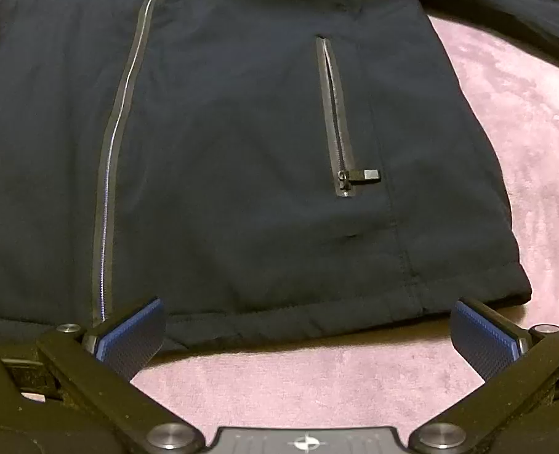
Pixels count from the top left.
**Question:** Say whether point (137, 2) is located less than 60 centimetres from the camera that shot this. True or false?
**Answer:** True

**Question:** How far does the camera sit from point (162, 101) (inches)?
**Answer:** It's about 14.1 inches away.

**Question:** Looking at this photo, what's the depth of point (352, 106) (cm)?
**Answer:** 34.6 centimetres.

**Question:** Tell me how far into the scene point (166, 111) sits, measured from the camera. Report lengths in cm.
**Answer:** About 34.9 centimetres.

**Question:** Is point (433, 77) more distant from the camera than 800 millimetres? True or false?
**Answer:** False

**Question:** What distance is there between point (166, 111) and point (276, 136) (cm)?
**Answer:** Around 9.2 centimetres, point to point.

